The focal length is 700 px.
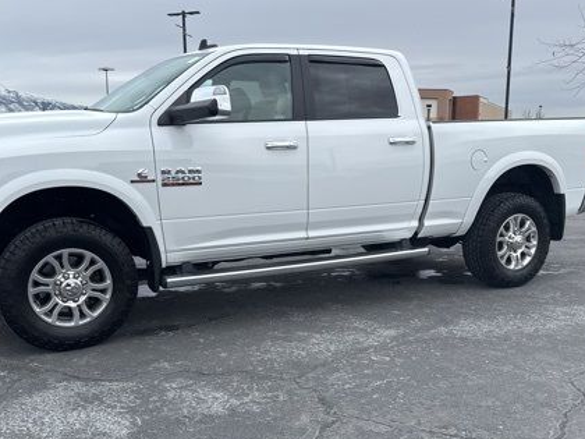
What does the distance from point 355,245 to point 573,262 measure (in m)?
3.51

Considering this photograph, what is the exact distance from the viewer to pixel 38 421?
3587mm

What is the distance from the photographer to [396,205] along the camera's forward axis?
232 inches

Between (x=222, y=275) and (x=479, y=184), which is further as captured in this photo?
(x=479, y=184)

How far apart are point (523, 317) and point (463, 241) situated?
115 cm

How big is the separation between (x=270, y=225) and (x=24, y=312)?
1875 millimetres

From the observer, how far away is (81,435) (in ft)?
11.3

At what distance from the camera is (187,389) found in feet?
13.2

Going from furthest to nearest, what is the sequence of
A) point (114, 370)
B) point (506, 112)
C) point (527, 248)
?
point (506, 112) → point (527, 248) → point (114, 370)

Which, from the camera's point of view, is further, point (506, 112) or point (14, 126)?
point (506, 112)

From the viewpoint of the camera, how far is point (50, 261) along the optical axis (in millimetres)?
4560

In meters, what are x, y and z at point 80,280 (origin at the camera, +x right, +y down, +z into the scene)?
(-1.43, 0.41, 4.65)

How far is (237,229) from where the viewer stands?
5187 millimetres

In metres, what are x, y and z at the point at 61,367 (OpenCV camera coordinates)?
(-1.48, 0.95, 4.41)

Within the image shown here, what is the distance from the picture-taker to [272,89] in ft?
17.6

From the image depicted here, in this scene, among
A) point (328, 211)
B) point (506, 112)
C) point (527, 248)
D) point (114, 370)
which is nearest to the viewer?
point (114, 370)

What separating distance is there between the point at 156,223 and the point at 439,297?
9.09 ft

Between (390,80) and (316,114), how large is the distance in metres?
0.91

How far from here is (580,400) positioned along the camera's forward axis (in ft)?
12.8

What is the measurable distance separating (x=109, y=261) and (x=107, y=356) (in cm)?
64

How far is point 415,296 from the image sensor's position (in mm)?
6362

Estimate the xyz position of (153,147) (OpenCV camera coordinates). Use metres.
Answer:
(-0.94, -0.49, 4.76)

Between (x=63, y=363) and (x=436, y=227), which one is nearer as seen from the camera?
(x=63, y=363)
